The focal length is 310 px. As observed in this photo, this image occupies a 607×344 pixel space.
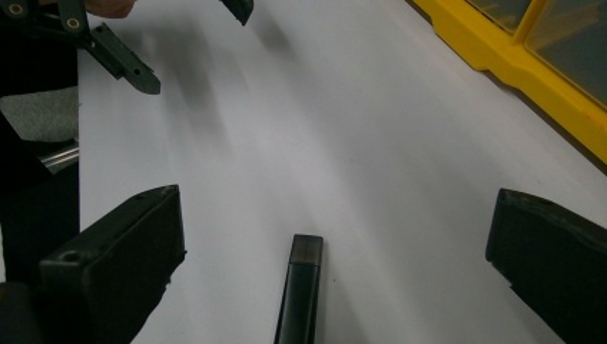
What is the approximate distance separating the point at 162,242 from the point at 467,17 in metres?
0.228

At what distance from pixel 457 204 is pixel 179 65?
23.9 cm

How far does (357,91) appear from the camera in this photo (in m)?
0.223

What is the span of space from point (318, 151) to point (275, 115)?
0.045 metres

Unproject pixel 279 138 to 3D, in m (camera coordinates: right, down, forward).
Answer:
(-0.016, -0.023, 0.211)

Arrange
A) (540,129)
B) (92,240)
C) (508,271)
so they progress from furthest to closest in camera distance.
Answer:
1. (540,129)
2. (508,271)
3. (92,240)

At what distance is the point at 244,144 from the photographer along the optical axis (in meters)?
0.212

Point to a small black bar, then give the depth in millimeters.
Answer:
(301,294), 150 millimeters

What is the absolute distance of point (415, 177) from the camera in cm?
18.2

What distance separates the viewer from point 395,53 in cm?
23.6

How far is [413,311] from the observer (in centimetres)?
14.7

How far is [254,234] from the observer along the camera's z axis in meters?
0.178

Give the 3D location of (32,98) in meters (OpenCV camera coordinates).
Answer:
(-1.090, -0.296, 1.244)

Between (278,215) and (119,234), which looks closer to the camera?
(119,234)

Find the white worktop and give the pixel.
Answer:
[344,144]

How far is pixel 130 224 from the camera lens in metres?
0.067

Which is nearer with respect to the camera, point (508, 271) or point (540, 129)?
point (508, 271)

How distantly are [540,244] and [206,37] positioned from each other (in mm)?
286

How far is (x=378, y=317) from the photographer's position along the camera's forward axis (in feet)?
0.484
